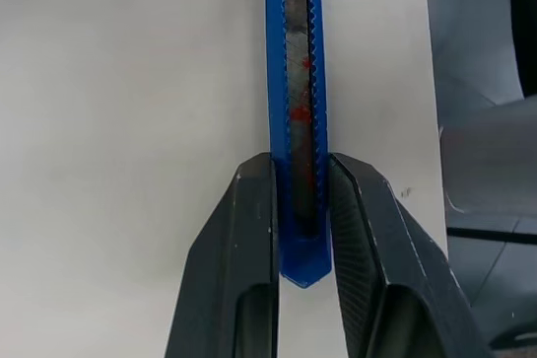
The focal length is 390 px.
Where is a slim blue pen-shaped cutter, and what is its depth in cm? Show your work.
Location: (298, 115)
Edges: (268, 95), (326, 93)
Size in pixels = sqrt((326 - 268)^2 + (95 - 93)^2) = 58 px
Real size ≈ 1.5 cm
Depth = focal length * real size / size in pixels = 390 * 1.5 / 58 = 10.1 cm
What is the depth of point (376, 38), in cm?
11.6
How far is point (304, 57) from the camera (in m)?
0.100
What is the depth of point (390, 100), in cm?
11.4
